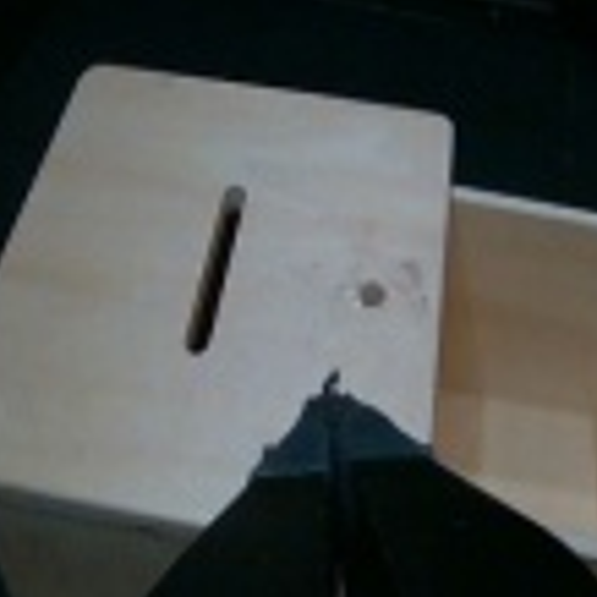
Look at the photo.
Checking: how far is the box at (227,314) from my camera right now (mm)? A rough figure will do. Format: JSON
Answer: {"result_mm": 287}
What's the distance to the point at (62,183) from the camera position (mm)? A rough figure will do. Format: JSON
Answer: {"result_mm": 320}
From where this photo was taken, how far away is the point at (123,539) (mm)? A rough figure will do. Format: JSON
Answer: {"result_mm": 264}
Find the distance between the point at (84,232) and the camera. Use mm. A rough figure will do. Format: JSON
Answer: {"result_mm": 308}
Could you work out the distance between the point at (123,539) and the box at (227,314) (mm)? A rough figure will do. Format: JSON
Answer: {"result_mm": 64}
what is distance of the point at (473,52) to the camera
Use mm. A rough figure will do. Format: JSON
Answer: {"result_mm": 550}
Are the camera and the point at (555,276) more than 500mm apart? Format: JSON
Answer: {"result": false}
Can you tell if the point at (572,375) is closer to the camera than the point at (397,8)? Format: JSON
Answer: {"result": true}
